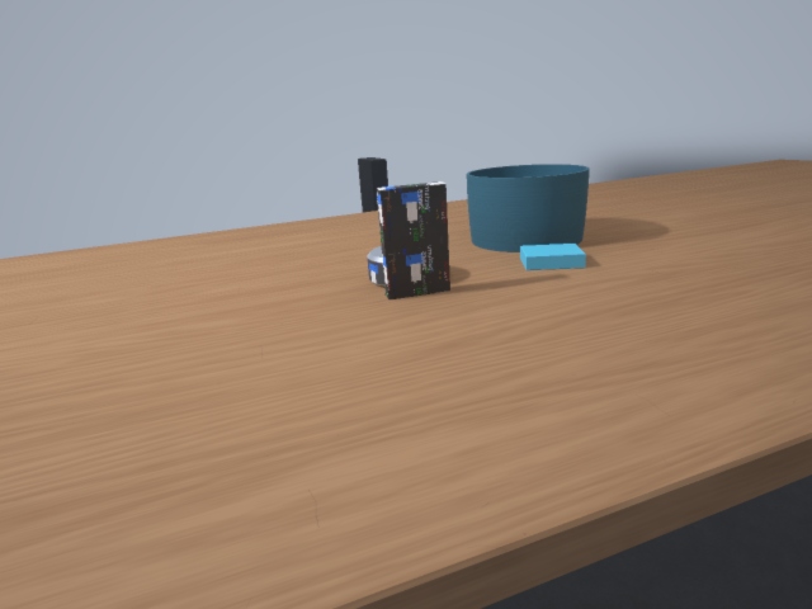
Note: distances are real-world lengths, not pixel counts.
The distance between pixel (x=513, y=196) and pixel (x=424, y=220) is 0.19 meters.
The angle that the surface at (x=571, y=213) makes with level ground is 87 deg.
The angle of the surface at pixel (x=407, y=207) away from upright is 0 deg.
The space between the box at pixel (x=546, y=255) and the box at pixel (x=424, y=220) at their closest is 0.11 meters.
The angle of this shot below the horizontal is 19 deg.
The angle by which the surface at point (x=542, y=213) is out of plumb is 3 deg.
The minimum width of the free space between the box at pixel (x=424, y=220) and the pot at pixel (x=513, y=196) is 0.16 meters.
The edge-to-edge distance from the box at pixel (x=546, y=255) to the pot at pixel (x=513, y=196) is 0.03 meters.
